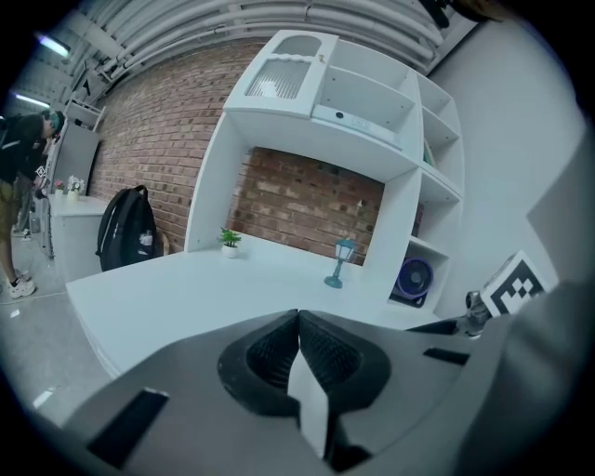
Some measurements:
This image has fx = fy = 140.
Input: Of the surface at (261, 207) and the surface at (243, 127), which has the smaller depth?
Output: surface at (243, 127)
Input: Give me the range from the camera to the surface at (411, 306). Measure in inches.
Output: 17.4
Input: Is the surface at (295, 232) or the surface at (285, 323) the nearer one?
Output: surface at (285, 323)
